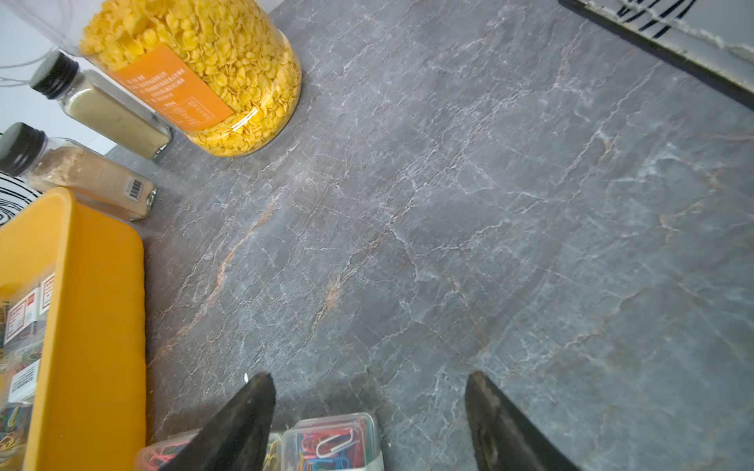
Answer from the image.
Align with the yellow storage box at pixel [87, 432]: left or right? Going by the photo, left.
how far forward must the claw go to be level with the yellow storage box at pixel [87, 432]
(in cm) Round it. About 3 cm, forward only.
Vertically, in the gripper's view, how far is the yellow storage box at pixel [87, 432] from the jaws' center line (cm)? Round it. Offset is 9 cm down.
